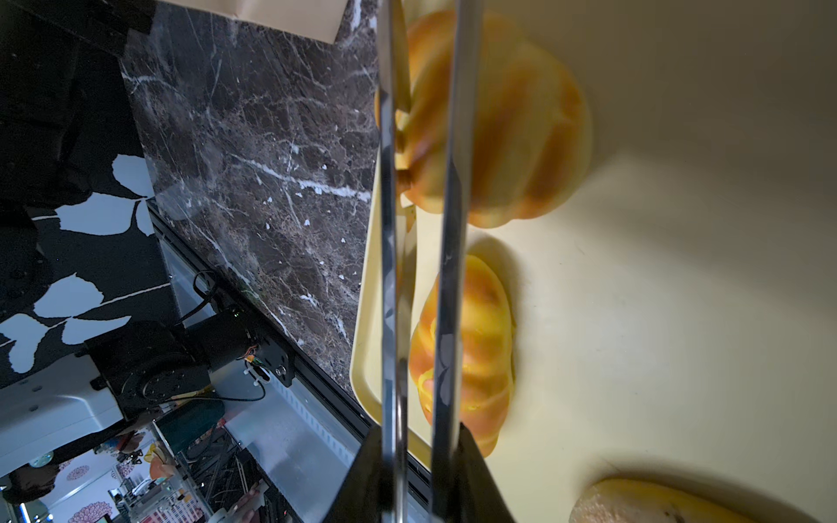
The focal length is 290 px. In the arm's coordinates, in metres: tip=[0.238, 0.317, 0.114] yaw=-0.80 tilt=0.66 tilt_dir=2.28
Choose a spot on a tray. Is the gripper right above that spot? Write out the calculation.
Tray: pixel (669, 284)
Where the gripper would land: (503, 329)
Offset right in the picture ≈ 0.056 m
Offset up in the picture ≈ 0.033 m
Picture right, in the arm's axes = (cos(yaw), sin(yaw)) = (cos(-0.80), sin(-0.80)) = (0.697, -0.717)
Picture up, in the arm's axes = (-sin(yaw), cos(yaw)) = (0.717, 0.697)
Move = offset right · picture right + offset up · picture up = 0.056 · (0.697, -0.717) + 0.033 · (0.717, 0.697) = (0.063, -0.017) m
Goal = tip + move = (0.238, 0.317) + (0.063, -0.017) = (0.301, 0.300) m
Length of the move = √(0.063² + (-0.017)²) = 0.065 m
Lined up (within 0.02 m)? 0.065 ≥ 0.02, so no
